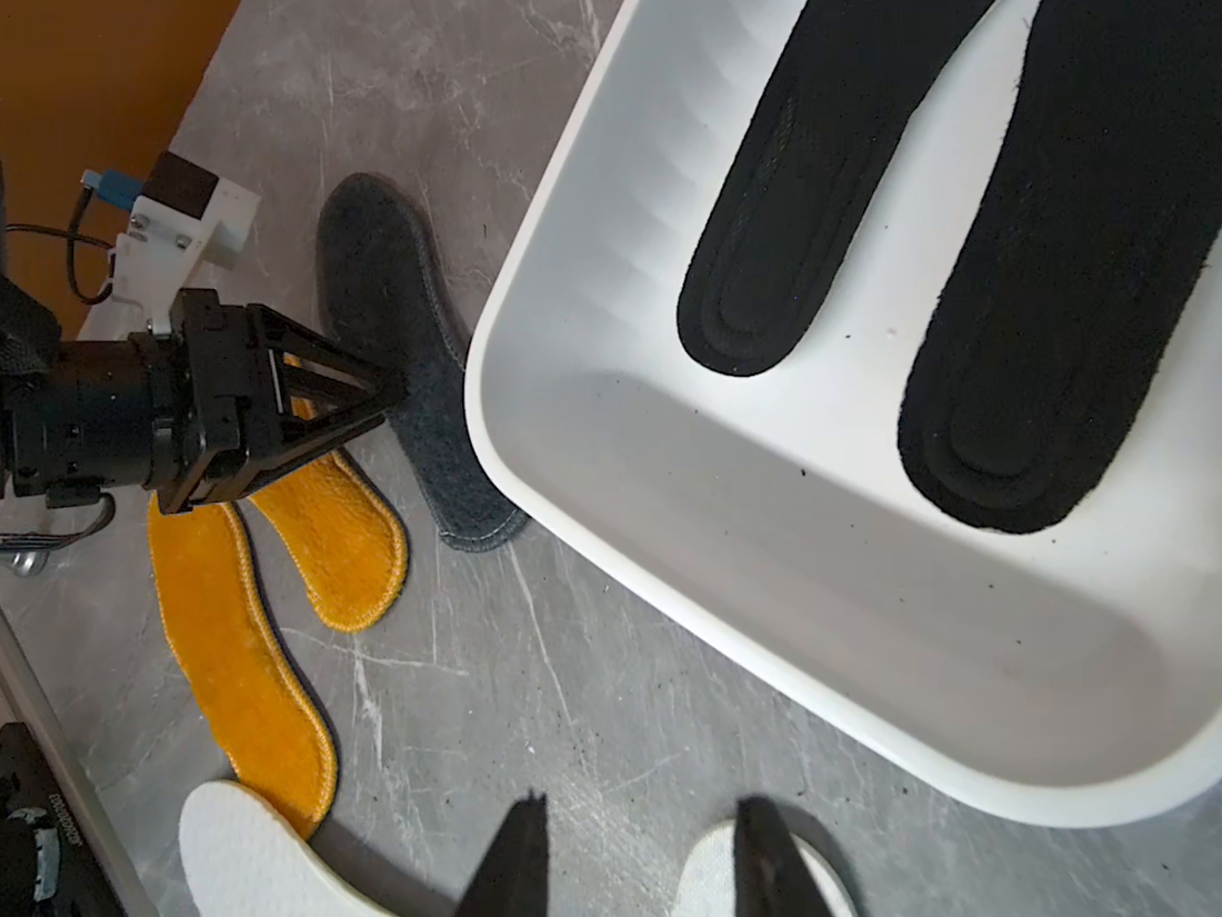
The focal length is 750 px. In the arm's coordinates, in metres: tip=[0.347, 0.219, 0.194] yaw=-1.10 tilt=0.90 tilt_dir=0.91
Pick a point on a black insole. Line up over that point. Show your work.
Black insole: at (1169, 42)
Going straight down, the gripper lands at: (903, 750)
Error right in the picture: about 0.108 m
Error up in the picture: about 0.206 m
Picture right, in the arm's axes = (cos(yaw), sin(yaw)) = (cos(-1.10), sin(-1.10)) = (0.454, -0.891)
Picture up, in the arm's axes = (-sin(yaw), cos(yaw)) = (0.891, 0.454)
Move = error right * picture right + error up * picture up = 0.108 * (0.454, -0.891) + 0.206 * (0.891, 0.454) = (0.233, -0.003) m
New position = tip + move = (0.347, 0.219) + (0.233, -0.003) = (0.580, 0.216) m
Length of the move = sqrt(0.233^2 + (-0.003)^2) = 0.233 m
Lined up already (within 0.02 m)? 0.233 >= 0.02, so no
